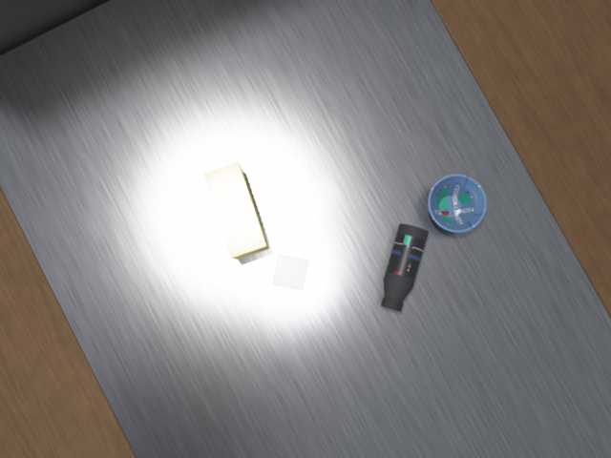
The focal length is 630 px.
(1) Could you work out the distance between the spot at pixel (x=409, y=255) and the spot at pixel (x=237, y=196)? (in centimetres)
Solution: 25.4 centimeters
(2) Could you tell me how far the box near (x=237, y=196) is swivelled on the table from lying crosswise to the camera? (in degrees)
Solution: 71 deg
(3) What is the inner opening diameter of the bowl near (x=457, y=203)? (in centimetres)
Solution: 7.8 centimeters
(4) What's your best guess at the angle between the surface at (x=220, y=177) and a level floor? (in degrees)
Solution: 0 deg
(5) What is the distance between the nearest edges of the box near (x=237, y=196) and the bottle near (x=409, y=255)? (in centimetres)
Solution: 17.1 centimeters
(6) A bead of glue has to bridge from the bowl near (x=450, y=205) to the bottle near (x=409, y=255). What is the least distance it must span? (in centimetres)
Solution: 1.8 centimeters
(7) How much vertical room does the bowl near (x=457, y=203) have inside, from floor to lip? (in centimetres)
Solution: 4.3 centimeters
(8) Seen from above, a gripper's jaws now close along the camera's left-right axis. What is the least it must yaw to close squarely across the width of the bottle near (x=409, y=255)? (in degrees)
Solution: 12 deg
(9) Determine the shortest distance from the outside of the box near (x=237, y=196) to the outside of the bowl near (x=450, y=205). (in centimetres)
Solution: 23.3 centimeters
